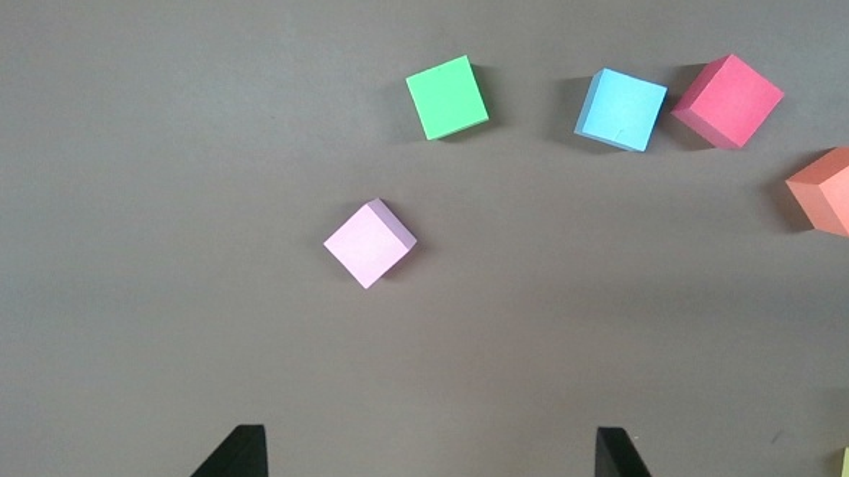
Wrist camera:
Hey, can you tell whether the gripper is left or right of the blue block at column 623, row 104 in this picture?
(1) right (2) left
(2) left
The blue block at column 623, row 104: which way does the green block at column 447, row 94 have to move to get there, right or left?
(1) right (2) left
(1) right
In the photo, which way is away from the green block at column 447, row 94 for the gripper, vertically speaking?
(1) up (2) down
(2) down
